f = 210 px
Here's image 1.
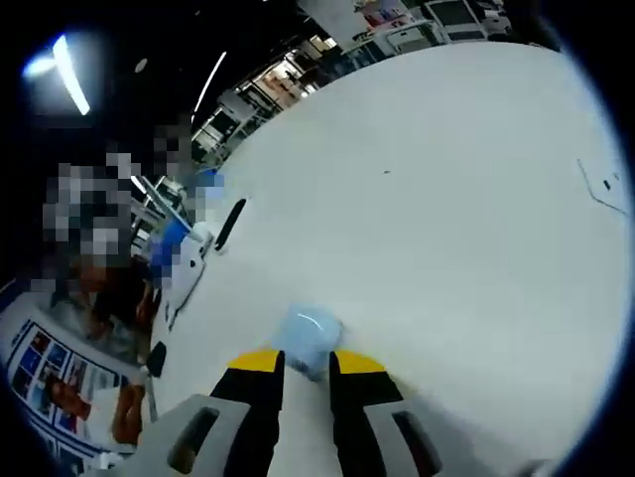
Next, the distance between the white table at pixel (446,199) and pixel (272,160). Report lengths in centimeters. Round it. 42
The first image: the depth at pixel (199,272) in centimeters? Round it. 39
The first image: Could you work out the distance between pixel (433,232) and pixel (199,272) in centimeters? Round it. 41
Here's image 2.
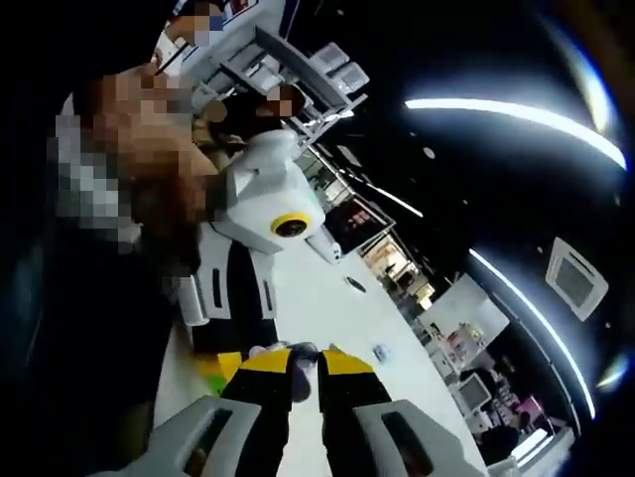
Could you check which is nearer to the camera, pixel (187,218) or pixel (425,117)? pixel (187,218)
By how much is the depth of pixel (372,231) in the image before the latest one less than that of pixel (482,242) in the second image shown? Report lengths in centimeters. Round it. 272
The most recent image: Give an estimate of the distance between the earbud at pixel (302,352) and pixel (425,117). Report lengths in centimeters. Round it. 314
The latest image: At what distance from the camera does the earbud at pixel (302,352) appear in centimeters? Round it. 12
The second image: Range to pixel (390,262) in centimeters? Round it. 539
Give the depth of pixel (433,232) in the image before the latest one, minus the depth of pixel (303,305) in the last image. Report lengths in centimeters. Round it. -19
